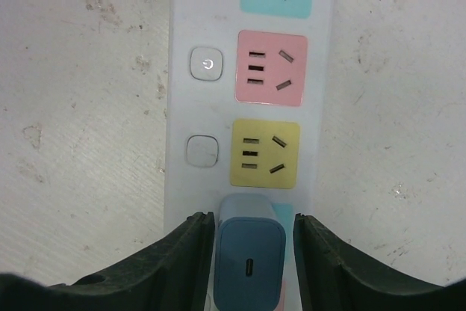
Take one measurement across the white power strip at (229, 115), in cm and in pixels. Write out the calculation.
Actual size ≈ 7.7 cm
Edges: (167, 113), (321, 118)
Size in the image = sqrt((321 - 167)^2 + (118 - 113)^2) = 154 px
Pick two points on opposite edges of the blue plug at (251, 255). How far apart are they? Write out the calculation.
Actual size ≈ 2.7 cm
Edges: (216, 253), (284, 258)
Size in the image = sqrt((284 - 216)^2 + (258 - 253)^2) = 68 px
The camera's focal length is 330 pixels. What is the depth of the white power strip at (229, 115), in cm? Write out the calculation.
Distance = focal length * actual size / size in the image = 330 * 7.7 / 154 = 16.5 cm
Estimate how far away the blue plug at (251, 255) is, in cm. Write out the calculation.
Distance = focal length * actual size / size in the image = 330 * 2.7 / 68 = 13.1 cm
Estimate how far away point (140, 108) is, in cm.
18.4
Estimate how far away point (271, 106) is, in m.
0.161
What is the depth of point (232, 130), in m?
0.161
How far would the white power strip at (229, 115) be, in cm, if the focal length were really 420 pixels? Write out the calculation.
Distance = focal length * actual size / size in the image = 420 * 7.7 / 154 = 21.0 cm
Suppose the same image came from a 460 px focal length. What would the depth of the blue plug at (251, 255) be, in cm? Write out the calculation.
Distance = focal length * actual size / size in the image = 460 * 2.7 / 68 = 18.3 cm
